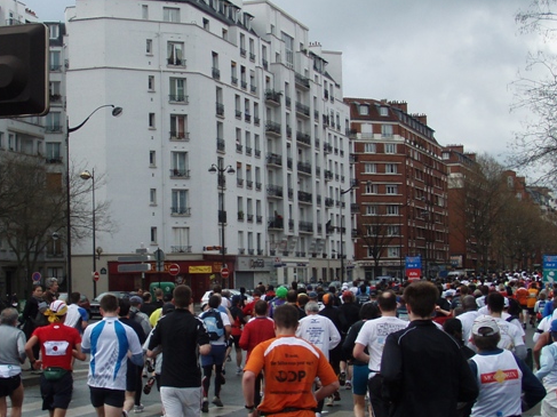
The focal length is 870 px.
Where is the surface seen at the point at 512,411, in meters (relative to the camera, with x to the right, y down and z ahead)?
(1.63, 1.42, 6.18)

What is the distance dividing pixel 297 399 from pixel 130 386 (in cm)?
515

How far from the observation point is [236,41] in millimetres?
72244

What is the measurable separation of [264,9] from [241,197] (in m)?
18.9

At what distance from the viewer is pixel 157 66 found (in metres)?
65.2

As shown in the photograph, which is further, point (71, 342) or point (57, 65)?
point (57, 65)

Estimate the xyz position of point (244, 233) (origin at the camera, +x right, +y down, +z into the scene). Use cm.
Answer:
(-281, 204, 7020)

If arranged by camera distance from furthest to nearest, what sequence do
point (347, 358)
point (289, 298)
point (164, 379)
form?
point (289, 298)
point (347, 358)
point (164, 379)

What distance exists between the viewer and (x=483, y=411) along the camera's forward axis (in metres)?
6.18

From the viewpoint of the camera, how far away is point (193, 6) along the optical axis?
66.7 m

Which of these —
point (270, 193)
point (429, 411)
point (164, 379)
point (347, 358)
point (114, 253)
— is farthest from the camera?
point (270, 193)

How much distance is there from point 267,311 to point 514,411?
19.2ft

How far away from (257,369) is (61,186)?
49.9 meters

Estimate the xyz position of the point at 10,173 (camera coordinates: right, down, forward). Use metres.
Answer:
(-15.54, -2.08, 49.32)

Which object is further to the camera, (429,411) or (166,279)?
(166,279)

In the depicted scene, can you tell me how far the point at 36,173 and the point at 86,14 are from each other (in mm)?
17598

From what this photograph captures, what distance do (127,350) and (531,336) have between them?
2258 centimetres

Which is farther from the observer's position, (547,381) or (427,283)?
(547,381)

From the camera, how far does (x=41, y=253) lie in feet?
209

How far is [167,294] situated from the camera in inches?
1493

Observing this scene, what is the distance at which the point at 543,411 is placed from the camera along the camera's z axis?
28.4ft

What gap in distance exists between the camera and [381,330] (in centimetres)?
926

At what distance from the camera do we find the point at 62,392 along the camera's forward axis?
9388 mm
